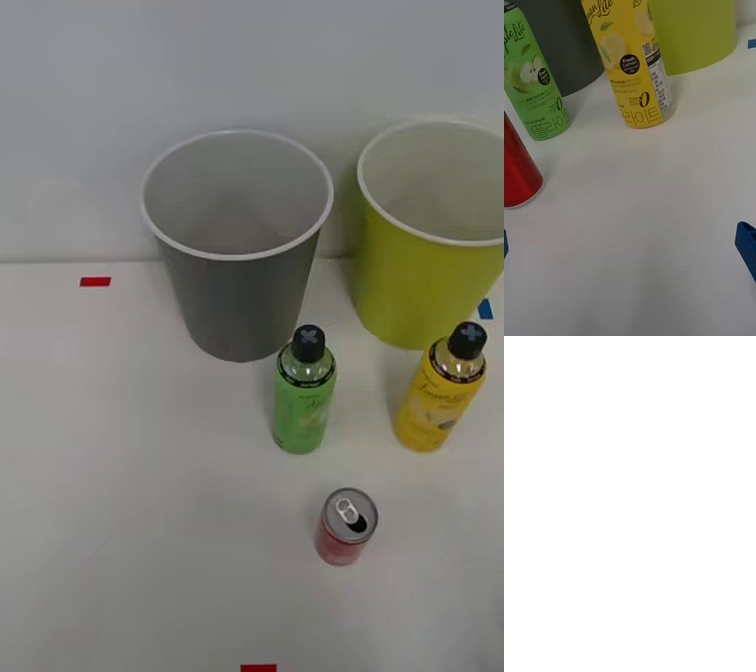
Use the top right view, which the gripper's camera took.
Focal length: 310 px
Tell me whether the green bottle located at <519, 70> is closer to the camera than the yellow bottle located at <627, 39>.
No.
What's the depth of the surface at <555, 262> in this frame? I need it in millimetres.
241 mm.
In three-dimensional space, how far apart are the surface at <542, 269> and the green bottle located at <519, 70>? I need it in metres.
0.237 m.
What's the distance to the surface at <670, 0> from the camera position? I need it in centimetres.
38.7 cm.
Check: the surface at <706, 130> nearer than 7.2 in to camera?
No.
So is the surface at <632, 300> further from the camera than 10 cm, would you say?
Yes.
